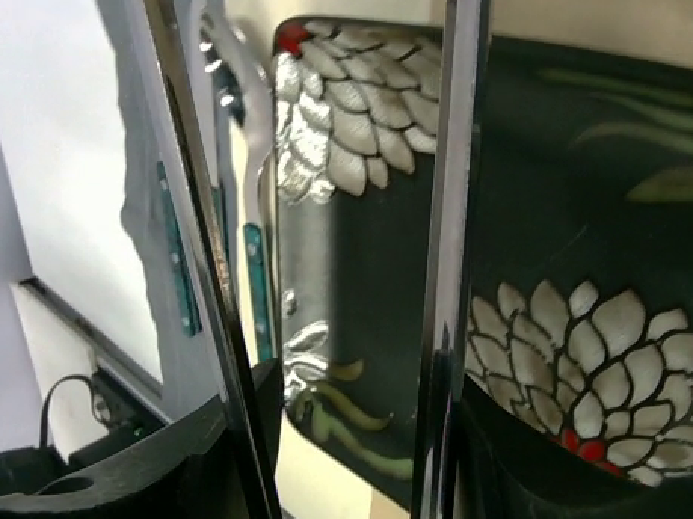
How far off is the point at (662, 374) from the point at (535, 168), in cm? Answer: 7cm
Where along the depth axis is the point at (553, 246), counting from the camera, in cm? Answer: 18cm
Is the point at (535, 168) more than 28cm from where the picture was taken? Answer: Nope
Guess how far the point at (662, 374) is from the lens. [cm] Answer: 17cm
